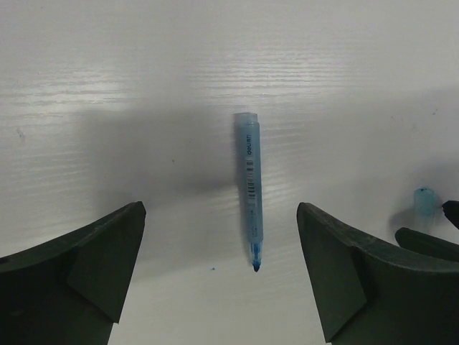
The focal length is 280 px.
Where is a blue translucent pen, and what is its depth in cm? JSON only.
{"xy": [247, 123], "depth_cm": 15.7}
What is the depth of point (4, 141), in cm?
13.2
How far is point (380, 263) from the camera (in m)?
0.069
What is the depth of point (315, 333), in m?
0.236
